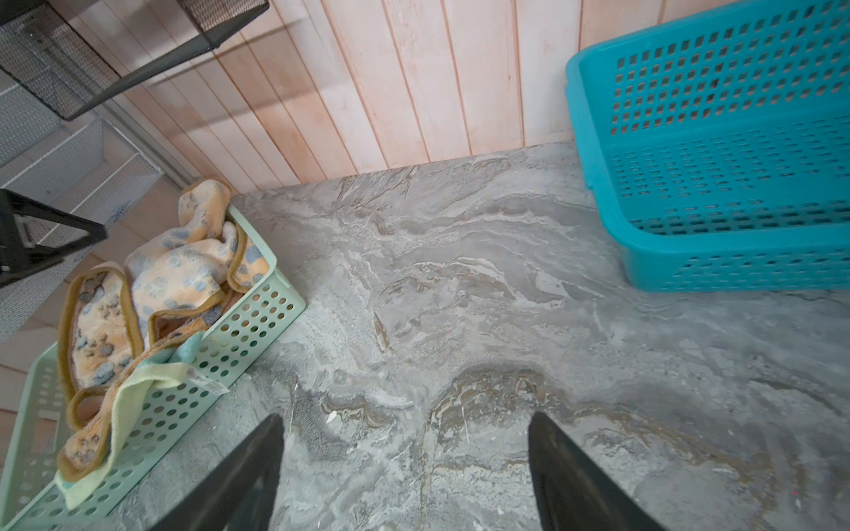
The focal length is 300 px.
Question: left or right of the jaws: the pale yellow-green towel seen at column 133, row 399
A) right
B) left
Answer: B

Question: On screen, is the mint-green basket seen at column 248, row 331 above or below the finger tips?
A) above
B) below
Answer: A

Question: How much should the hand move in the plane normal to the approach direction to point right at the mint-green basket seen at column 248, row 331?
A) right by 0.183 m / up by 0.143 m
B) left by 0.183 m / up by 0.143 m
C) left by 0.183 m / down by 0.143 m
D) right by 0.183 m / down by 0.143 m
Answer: C

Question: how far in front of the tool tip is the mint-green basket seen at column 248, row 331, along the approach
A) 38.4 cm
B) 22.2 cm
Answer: B

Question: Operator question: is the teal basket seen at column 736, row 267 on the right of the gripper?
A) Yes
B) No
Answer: A

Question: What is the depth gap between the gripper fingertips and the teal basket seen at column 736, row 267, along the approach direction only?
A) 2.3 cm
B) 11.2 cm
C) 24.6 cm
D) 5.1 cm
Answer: B

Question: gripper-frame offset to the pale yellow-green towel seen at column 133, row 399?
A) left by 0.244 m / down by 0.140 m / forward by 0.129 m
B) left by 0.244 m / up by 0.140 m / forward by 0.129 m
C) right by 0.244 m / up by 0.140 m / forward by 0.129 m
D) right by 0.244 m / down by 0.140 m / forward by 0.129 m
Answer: A

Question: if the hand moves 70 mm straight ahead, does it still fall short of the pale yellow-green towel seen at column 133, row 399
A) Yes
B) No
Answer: A

